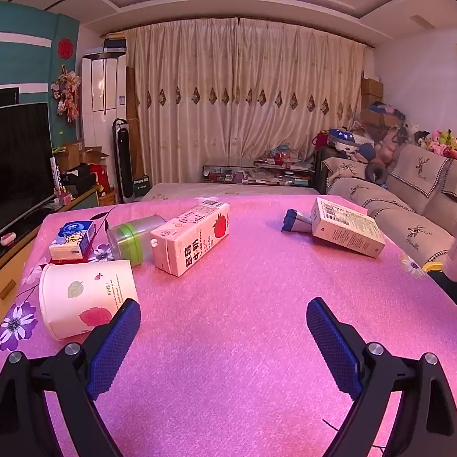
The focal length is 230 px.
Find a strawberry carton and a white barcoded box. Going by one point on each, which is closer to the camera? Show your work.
Strawberry carton: at (181, 241), depth ≈ 23.3 cm
White barcoded box: at (338, 224), depth ≈ 27.7 cm
Compare the depths: 23.3 < 27.7
Closer to the camera: strawberry carton
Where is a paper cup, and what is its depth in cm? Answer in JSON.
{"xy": [80, 297], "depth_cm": 14.9}
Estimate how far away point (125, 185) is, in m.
2.18
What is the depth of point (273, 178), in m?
2.33
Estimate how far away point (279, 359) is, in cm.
16.1
